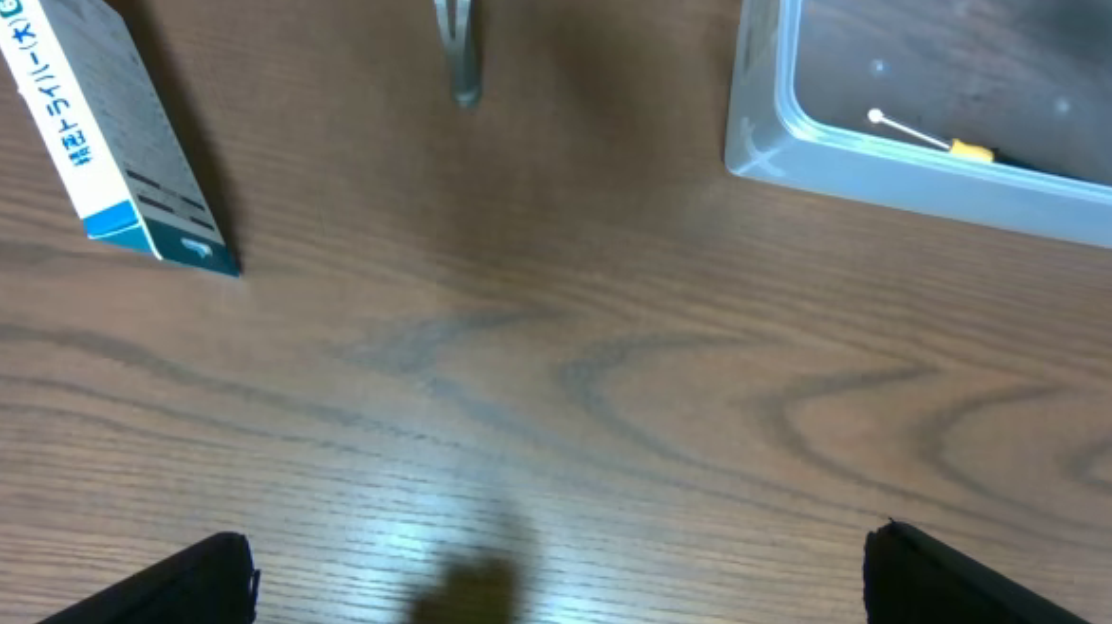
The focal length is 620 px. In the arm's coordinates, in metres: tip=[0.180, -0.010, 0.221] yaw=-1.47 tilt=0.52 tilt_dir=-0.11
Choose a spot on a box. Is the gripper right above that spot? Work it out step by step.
Box: at (61, 35)
Going straight down, the gripper lands at: (507, 423)
Gap right in the image ~ -0.185 m
Gap up in the image ~ 0.161 m
Image right, in the arm's axes = (cos(yaw), sin(yaw)) = (cos(-1.47), sin(-1.47)) = (0.101, -0.995)
Image up, in the arm's axes = (-sin(yaw), cos(yaw)) = (0.995, 0.101)
Move = gap right * image right + gap up * image up = -0.185 * (0.101, -0.995) + 0.161 * (0.995, 0.101) = (0.142, 0.200) m
Target = tip + move = (0.180, -0.010) + (0.142, 0.200) = (0.322, 0.190) m
Length of the move = sqrt(0.142**2 + 0.200**2) = 0.245 m
Lined up (within 0.02 m)? 0.245 >= 0.02, so no
